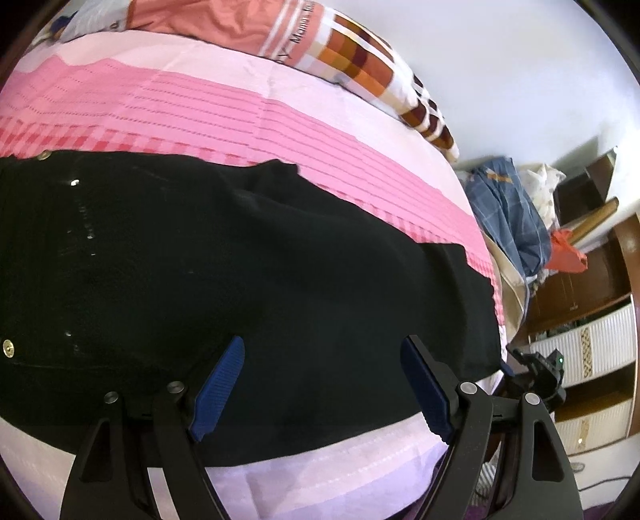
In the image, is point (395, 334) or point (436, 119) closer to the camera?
point (395, 334)

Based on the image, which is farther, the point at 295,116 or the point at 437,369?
the point at 295,116

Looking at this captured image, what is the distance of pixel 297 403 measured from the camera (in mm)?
146

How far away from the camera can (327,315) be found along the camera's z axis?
7.16 inches

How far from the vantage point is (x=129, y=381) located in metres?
0.09

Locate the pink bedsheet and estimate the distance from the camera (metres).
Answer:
[224, 116], 0.209 metres

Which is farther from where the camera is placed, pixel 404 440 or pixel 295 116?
pixel 295 116

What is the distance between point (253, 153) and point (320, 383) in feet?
0.69

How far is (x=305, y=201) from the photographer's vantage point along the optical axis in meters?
0.20

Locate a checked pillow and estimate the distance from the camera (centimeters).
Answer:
[360, 68], 34.3 centimeters

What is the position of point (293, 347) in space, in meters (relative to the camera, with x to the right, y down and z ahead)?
(-0.018, 0.051, 0.159)

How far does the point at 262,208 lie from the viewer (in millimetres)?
169

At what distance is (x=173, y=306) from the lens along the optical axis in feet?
0.39

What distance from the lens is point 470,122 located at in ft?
2.00

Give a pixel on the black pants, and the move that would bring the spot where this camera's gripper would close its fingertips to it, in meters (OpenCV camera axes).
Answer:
(248, 280), offset (-0.046, -0.028, 0.022)

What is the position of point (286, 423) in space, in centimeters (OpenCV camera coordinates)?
(-2.2, 10.0, 13.7)

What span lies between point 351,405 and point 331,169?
245mm

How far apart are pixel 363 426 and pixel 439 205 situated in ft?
1.37

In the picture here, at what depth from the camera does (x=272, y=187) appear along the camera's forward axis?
0.18 meters

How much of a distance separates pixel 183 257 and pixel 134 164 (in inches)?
2.81
